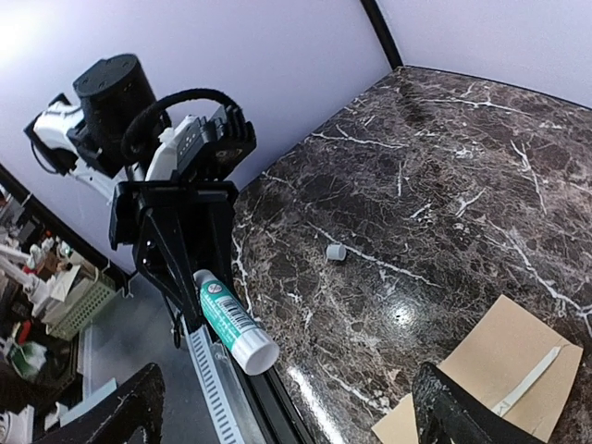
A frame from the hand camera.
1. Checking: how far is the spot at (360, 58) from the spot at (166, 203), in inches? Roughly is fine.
32 in.
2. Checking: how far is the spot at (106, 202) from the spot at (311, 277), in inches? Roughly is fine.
21 in.
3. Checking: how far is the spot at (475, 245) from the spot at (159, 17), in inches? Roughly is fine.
29 in.
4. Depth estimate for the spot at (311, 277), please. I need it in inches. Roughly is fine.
19 in.
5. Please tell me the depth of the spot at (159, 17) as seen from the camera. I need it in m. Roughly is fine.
0.56 m.
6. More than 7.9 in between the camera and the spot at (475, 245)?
Yes.
